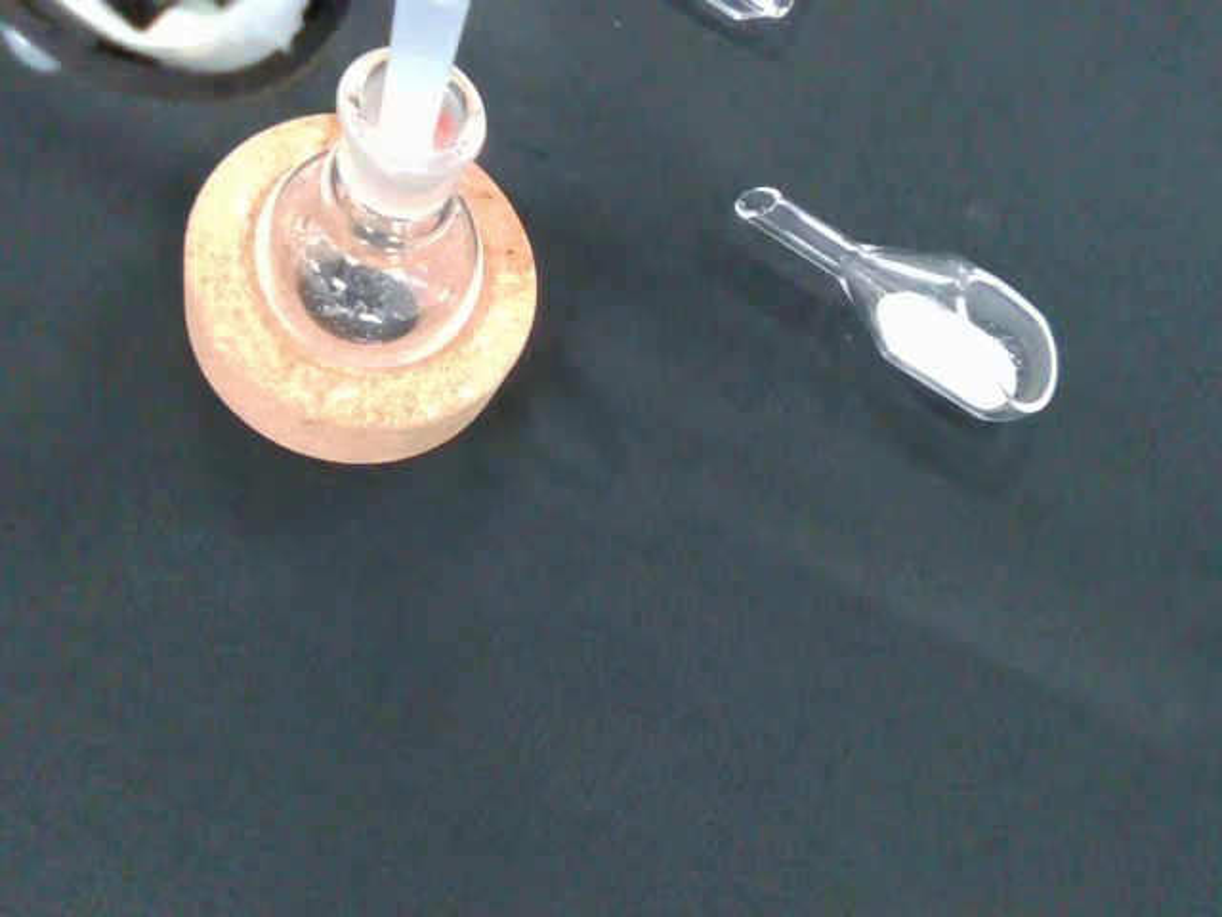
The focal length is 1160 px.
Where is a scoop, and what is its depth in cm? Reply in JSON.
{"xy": [944, 344], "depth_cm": 34.4}
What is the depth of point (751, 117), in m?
0.355
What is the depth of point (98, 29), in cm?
29.2
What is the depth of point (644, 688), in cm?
29.2
